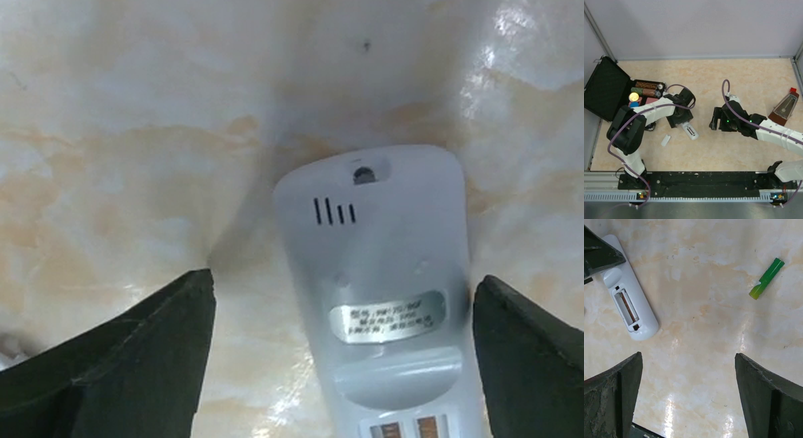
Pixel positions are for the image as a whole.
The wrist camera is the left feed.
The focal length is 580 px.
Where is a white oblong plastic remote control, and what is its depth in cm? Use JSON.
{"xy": [384, 296], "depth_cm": 13.4}
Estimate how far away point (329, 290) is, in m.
0.13
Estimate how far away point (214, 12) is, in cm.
12.1
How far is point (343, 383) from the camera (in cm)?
15.2
